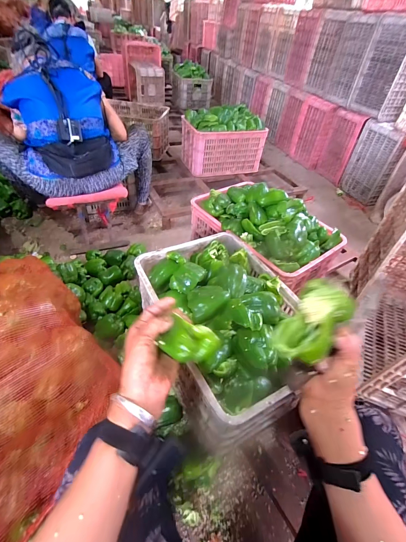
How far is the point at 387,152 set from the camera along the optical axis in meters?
1.542

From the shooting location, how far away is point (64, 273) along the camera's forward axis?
1141 mm

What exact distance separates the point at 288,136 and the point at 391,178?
3.379ft

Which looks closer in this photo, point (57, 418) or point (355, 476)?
point (355, 476)

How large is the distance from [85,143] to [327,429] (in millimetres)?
1392

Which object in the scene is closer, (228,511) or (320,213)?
(228,511)

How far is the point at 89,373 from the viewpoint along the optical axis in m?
0.726

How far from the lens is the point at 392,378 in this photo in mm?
695

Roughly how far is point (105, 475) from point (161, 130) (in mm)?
2084

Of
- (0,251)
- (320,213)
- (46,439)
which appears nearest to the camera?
(46,439)

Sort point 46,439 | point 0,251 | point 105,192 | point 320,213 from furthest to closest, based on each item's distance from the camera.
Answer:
point 320,213, point 0,251, point 105,192, point 46,439

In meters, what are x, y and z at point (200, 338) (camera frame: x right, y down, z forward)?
(-0.003, 0.088, 0.348)

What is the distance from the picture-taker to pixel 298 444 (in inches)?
15.56

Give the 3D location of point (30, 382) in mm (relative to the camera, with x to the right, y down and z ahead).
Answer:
(-419, 271, 652)

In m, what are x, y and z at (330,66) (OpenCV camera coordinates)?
(0.849, -1.353, 1.779)

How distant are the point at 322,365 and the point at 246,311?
24.7cm

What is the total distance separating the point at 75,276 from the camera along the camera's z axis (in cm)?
116.9

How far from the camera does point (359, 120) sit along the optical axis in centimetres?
167.1

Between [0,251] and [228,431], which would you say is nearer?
[228,431]

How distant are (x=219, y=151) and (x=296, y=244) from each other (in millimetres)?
1135

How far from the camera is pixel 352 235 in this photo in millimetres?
1554

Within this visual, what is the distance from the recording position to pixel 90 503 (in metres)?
0.279

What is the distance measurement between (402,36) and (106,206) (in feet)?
5.788
